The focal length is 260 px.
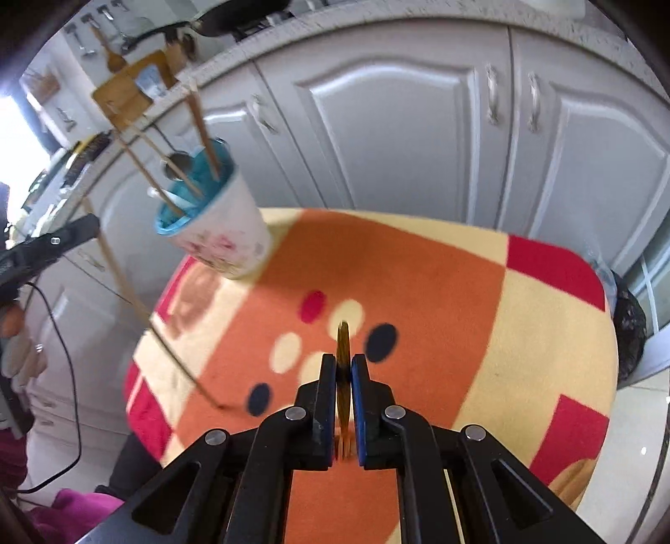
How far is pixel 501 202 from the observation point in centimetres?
43.6

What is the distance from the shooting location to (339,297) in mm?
255

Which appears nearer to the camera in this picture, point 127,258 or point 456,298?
point 456,298

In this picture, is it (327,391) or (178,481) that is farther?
(327,391)

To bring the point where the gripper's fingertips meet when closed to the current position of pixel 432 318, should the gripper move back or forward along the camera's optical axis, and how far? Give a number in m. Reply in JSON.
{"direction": "forward", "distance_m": 0.086}

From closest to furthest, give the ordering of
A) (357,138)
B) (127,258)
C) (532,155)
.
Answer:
1. (532,155)
2. (357,138)
3. (127,258)

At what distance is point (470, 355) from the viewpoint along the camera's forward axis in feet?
0.622

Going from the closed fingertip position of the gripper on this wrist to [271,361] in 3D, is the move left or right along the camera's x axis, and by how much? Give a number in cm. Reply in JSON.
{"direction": "left", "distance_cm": 6.6}

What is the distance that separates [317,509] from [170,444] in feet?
0.650

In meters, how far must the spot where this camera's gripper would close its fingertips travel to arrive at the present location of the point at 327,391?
0.039

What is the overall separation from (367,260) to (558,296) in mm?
204

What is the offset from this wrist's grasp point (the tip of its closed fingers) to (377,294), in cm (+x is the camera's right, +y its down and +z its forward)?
(3.7, -3.9, 11.5)

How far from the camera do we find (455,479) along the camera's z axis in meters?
0.057

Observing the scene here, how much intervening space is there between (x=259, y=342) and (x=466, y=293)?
21.0 centimetres

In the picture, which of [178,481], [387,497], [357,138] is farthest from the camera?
[357,138]

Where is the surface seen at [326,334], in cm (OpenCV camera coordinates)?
(-1.0, 3.5, 24.0)

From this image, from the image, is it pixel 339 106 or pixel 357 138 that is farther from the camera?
pixel 357 138

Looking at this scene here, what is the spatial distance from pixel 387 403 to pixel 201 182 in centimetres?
33.1

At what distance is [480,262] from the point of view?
0.224 m

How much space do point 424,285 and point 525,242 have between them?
127 mm

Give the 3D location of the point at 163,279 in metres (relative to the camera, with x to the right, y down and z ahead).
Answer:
(-0.574, -0.057, 0.711)

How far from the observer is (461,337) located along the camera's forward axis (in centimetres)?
20.0

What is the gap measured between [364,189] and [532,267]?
453 mm

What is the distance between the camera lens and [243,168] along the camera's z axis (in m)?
0.628

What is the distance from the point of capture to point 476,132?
0.330m

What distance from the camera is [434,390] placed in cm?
18.7

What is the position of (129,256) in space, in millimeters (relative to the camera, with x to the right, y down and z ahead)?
(-619, -122, 577)
